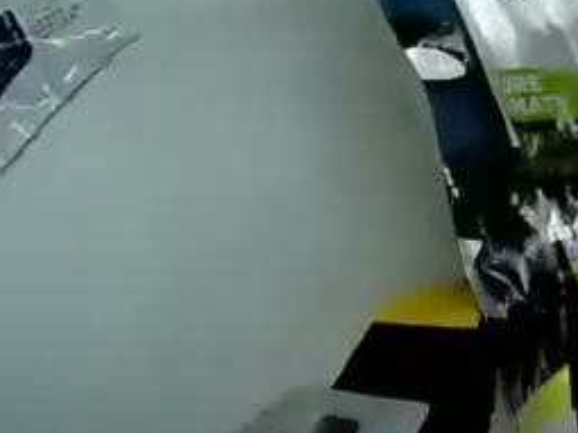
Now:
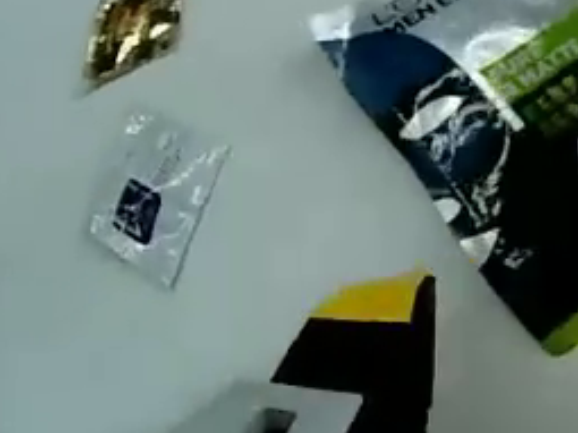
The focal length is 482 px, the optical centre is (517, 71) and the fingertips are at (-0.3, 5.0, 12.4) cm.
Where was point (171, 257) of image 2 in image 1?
[15, 132]
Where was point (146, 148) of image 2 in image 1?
out of view
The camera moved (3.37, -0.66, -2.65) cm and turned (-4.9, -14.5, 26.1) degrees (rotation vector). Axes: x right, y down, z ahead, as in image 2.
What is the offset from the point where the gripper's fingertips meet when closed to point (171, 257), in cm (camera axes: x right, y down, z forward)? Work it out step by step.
Same point in image 1: (15, 132)
Lens distortion: too large to triangulate
Estimated depth ≈ 13.4 cm
Right of the camera ≈ -12.8 cm
Down from the camera ≈ 6.9 cm
From the fingertips = (right, down, depth) - fingertips = (-12.8, 6.9, 13.4) - (-0.3, 5.0, 12.4) = (-12.5, 1.9, 1.0) cm
Would closing now pinch that exact spot? no
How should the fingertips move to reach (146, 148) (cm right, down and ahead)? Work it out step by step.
Same point in image 1: out of view, so can't triangulate
Estimated depth ≈ 15.6 cm
Right of the camera ≈ -15.6 cm
Down from the camera ≈ 3.3 cm
From the fingertips = (right, down, depth) - fingertips = (-15.6, 3.3, 15.6) - (-0.3, 5.0, 12.4) = (-15.3, -1.7, 3.2) cm
Would closing now pinch that exact spot? no
